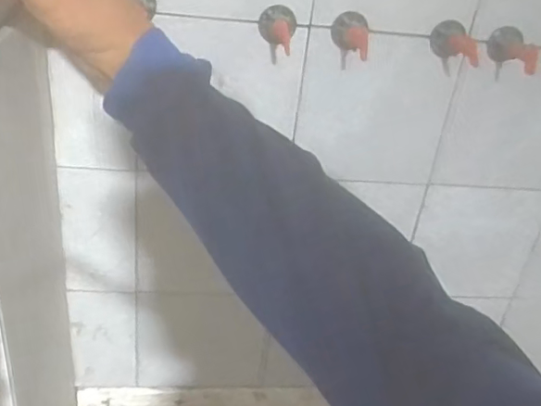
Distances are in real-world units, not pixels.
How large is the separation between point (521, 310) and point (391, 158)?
1.153 ft

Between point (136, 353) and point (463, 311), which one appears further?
point (136, 353)

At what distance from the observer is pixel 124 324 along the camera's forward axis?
2.067 feet

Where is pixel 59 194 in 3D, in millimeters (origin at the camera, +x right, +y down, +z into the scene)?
(-205, -9, 533)

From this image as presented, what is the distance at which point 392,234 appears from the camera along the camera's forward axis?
327 mm

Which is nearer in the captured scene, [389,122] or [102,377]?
[389,122]

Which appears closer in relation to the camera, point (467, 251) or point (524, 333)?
point (467, 251)

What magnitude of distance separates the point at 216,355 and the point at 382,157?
1.104 ft

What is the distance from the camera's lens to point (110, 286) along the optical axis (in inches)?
23.45

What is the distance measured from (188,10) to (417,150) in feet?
0.868

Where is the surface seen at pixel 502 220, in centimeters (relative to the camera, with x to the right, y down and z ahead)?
(26.4, 1.9, 63.3)

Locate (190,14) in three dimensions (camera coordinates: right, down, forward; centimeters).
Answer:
(-6.8, -16.0, 46.4)

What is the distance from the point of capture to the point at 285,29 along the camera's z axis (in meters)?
0.480

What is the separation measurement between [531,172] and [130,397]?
0.545 meters

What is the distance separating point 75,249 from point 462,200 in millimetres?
417

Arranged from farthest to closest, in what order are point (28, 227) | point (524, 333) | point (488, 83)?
point (524, 333) → point (488, 83) → point (28, 227)

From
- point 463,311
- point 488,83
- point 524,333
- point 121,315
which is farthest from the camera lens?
point 524,333

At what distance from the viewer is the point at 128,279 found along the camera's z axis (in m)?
0.595

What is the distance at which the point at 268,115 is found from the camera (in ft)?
1.716

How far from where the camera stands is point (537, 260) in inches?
27.76

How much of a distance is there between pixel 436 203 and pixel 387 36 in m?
0.200

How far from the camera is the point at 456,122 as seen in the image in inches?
21.84

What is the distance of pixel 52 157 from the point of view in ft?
1.679
